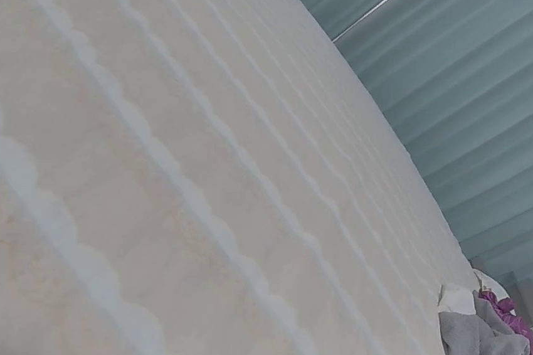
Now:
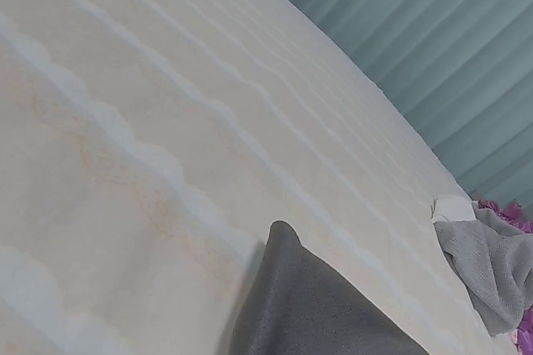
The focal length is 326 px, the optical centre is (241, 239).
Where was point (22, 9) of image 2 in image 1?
[177, 139]
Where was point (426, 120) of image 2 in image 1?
[444, 182]
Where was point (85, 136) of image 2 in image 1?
[242, 294]
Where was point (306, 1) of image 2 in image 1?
[353, 49]
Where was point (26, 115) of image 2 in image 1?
[206, 279]
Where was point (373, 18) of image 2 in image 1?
[414, 78]
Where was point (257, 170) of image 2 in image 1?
[333, 302]
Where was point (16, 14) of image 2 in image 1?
[174, 147]
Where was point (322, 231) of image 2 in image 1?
[367, 347]
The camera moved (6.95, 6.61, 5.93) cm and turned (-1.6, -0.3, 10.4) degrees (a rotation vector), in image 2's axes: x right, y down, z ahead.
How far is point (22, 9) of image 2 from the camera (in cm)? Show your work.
Match in image 1: (177, 139)
Lens distortion: too large to triangulate
Estimated depth ~ 13.2 cm
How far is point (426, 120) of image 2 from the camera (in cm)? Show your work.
Match in image 1: (444, 182)
Lens distortion: too large to triangulate
Estimated depth ~ 134.6 cm
